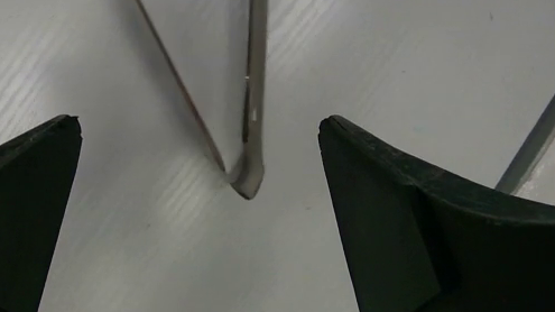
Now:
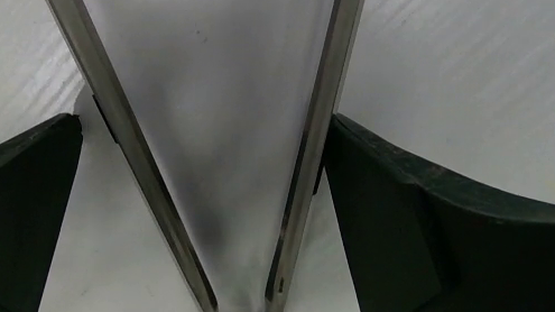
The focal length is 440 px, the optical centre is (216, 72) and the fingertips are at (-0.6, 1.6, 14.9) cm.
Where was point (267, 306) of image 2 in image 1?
[244, 148]
